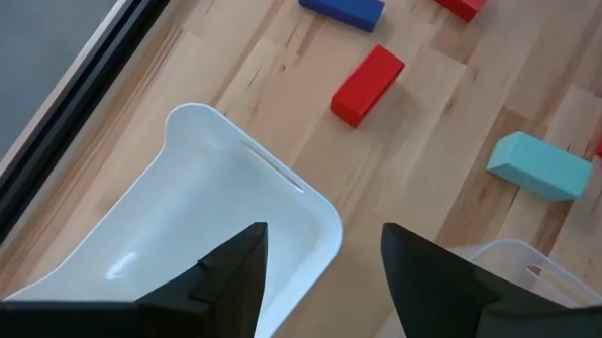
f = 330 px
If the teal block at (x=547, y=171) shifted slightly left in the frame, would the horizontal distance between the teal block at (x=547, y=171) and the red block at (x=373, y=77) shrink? yes
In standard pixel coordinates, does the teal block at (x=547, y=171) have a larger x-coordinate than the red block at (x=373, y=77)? yes
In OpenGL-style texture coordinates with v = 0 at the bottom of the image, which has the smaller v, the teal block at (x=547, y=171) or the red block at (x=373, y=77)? the teal block
